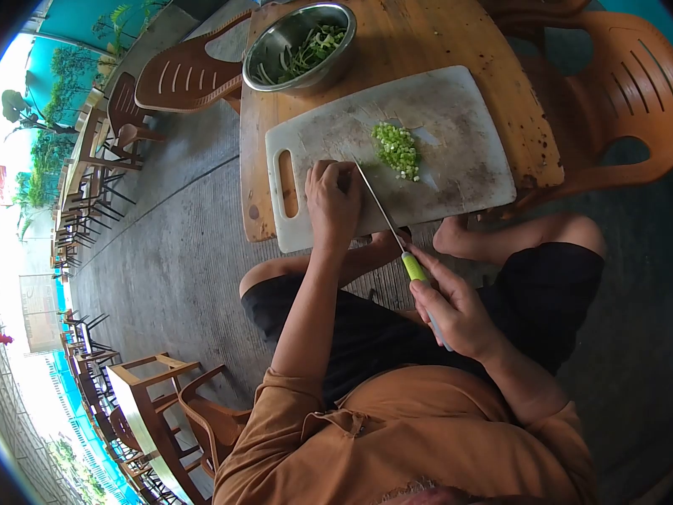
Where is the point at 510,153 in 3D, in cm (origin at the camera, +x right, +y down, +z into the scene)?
(25.9, -15.0, 30.4)

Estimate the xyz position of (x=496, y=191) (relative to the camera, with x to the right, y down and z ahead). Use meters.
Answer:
(0.223, -0.087, 0.306)

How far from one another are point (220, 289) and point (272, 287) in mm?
952

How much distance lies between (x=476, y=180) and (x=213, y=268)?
1389 millimetres

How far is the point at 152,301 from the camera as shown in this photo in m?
1.711

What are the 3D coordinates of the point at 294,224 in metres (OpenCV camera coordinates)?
(-0.072, -0.048, 0.437)

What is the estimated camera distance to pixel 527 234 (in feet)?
1.320

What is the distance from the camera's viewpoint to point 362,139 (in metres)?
0.386

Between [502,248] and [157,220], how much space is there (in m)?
2.079

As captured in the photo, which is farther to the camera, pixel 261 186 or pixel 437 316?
pixel 261 186

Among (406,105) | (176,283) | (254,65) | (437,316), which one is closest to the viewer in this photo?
(437,316)

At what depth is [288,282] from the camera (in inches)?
22.16

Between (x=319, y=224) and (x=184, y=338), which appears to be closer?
(x=319, y=224)

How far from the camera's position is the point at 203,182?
139.0cm

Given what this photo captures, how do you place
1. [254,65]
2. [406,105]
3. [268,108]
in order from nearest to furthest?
[406,105] < [254,65] < [268,108]

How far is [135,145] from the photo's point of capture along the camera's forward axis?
1725 millimetres

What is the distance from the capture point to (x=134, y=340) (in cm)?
201.3

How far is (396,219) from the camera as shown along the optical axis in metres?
0.364

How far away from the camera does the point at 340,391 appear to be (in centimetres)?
42.5

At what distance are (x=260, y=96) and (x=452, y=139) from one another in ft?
1.387

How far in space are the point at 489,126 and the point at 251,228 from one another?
45.7 cm

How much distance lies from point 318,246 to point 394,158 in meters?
0.172

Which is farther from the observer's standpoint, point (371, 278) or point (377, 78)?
point (371, 278)
